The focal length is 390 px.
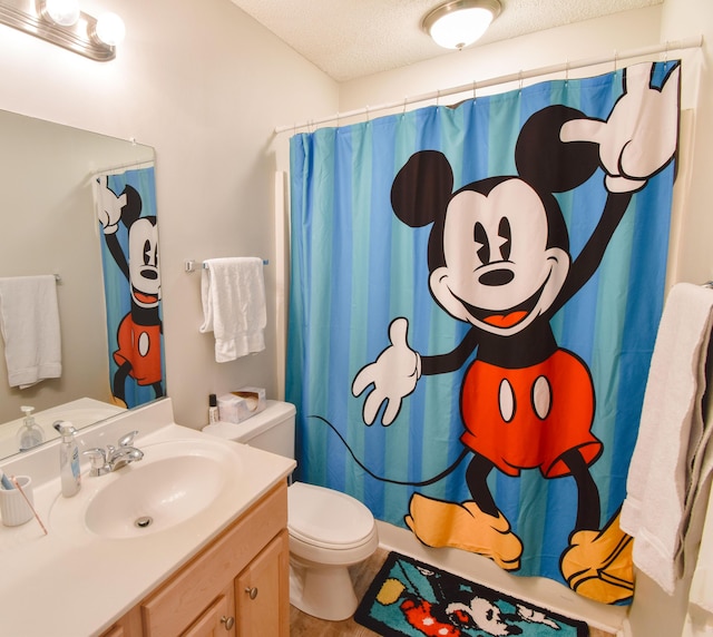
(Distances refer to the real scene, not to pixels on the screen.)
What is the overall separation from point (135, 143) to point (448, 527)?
6.39 ft

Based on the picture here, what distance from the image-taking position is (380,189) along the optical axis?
1.69 metres

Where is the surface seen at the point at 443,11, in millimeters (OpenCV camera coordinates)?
(364, -1279, 1634)

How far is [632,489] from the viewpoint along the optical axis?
3.47 feet

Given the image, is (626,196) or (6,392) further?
(626,196)

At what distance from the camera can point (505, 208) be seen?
1462mm

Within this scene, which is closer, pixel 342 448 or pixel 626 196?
pixel 626 196

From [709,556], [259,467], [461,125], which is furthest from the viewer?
[461,125]

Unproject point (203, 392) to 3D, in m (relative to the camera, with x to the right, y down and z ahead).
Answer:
(-0.66, 0.32, 1.68)

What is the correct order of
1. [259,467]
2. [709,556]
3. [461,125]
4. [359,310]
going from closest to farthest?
[709,556]
[259,467]
[461,125]
[359,310]

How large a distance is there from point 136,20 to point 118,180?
1.79 feet

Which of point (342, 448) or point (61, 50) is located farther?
point (342, 448)

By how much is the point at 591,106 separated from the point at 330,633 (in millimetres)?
2128

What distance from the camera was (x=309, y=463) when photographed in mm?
2057

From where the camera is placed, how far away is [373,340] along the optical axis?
5.81 ft

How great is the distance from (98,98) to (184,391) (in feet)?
3.48

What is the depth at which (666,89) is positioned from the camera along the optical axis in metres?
1.22

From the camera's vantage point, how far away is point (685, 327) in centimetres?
87

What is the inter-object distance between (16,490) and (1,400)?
0.89 feet

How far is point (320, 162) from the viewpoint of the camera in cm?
182

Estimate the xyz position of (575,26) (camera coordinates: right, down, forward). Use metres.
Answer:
(1.00, -1.34, 1.80)

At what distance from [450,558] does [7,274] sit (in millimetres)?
1953

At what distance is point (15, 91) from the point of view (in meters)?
1.05
